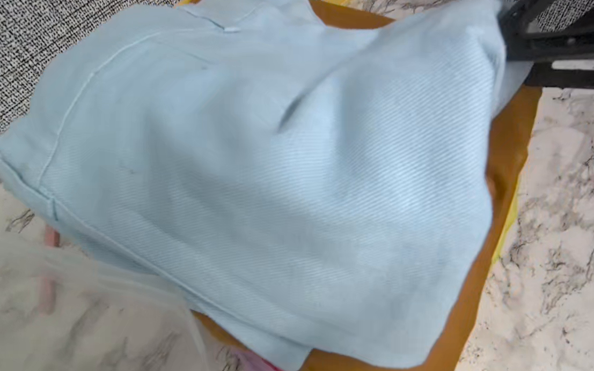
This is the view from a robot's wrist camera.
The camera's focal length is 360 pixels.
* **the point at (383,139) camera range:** 0.140 meters
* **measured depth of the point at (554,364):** 0.285 meters
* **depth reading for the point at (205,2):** 0.268 meters
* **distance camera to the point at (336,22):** 0.295 meters
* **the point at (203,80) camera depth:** 0.186 meters
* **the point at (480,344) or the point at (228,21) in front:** The point at (228,21)
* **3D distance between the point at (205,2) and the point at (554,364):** 0.387 meters
